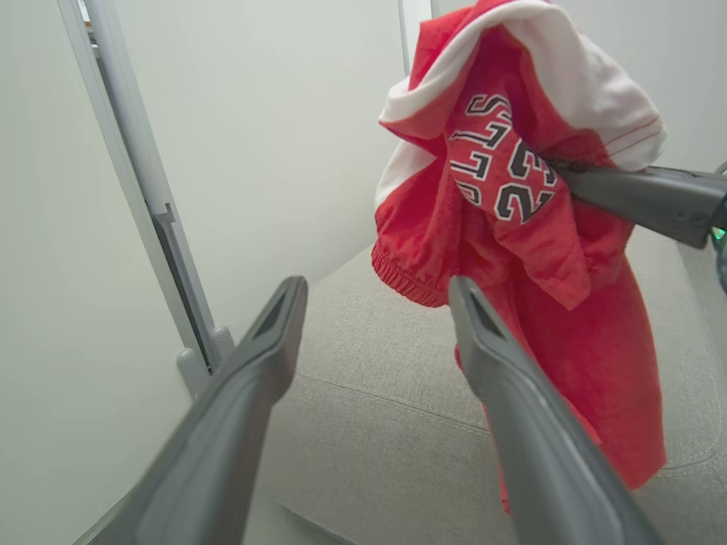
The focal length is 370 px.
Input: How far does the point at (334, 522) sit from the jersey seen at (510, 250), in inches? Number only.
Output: 17.7
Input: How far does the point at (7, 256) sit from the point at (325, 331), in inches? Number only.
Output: 16.4
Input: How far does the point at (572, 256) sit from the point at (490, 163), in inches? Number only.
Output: 2.1
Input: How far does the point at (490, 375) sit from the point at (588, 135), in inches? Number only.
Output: 4.7
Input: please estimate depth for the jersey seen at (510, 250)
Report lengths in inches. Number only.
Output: 6.2
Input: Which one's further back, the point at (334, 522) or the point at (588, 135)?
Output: point at (334, 522)
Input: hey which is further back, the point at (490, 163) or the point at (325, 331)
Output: point at (325, 331)
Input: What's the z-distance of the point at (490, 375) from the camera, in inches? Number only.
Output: 2.9
